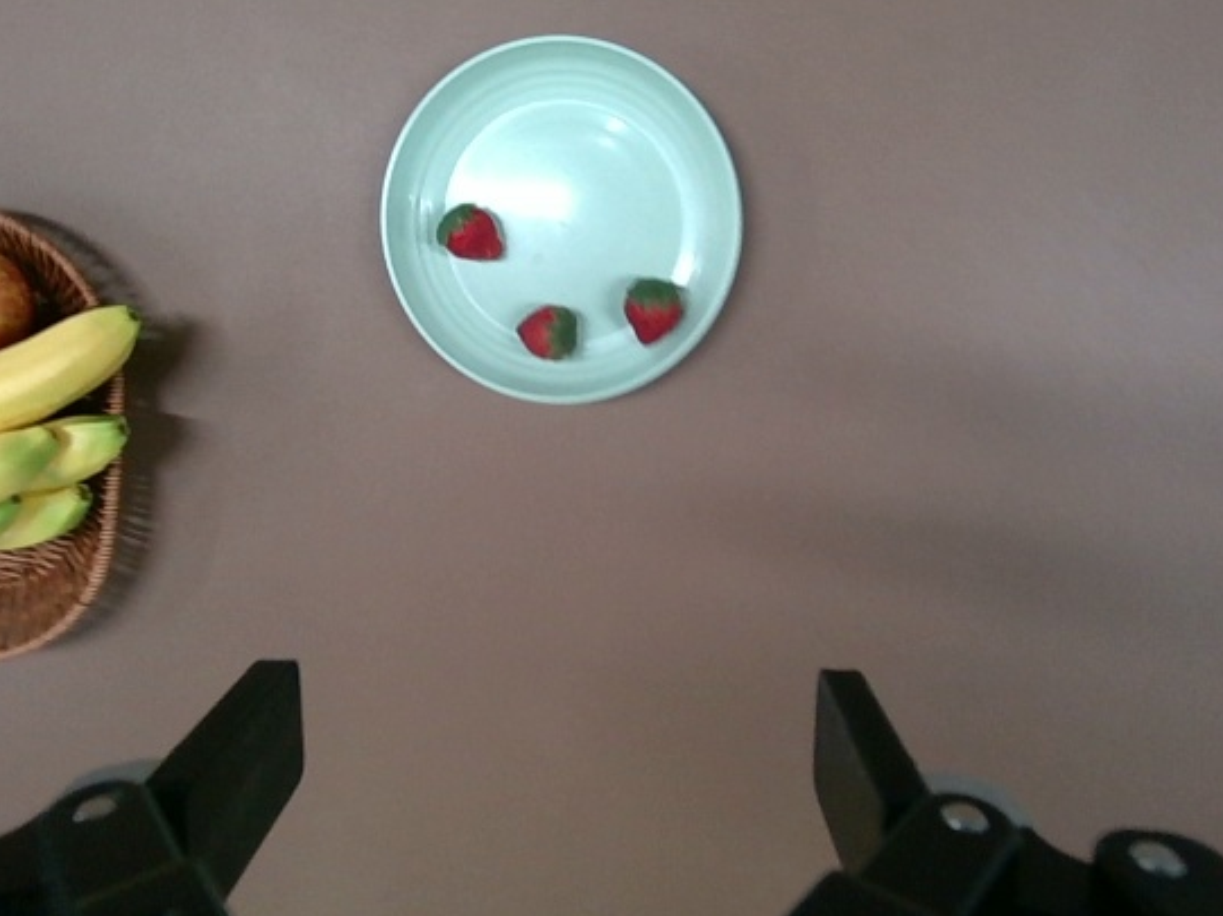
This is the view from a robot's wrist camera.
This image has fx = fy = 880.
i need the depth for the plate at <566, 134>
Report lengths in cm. It's roughly 49.4 centimetres from the lens.
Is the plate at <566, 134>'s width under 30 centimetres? yep
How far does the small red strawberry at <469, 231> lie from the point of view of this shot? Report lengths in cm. The camera is 47.9 centimetres from the small red strawberry at <469, 231>.
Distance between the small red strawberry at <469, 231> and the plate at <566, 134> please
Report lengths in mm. That's roughly 79 millimetres.
